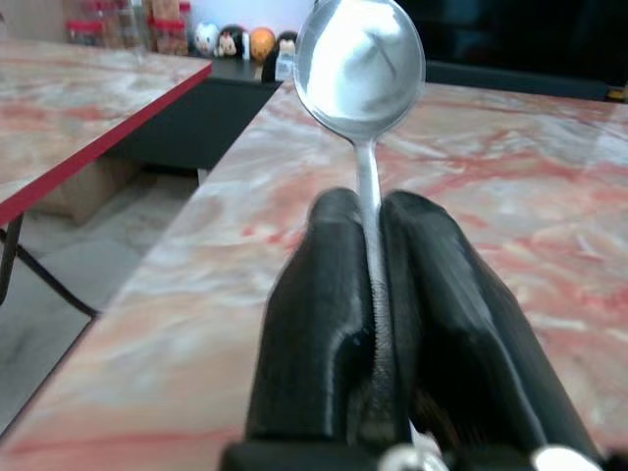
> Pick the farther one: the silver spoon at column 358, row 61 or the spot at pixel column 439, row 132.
The spot at pixel column 439, row 132
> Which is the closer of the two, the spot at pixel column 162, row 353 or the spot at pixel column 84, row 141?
The spot at pixel column 162, row 353
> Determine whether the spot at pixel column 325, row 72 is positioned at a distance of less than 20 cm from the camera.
Yep
